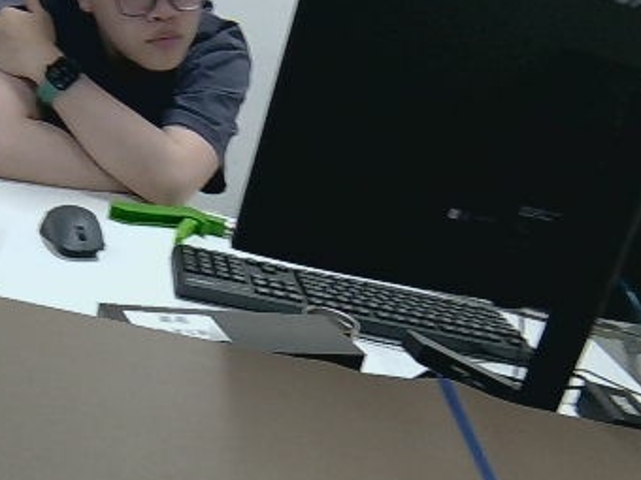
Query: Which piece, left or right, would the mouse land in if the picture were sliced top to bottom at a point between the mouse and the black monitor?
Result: left
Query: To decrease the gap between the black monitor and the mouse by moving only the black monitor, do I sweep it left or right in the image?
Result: left
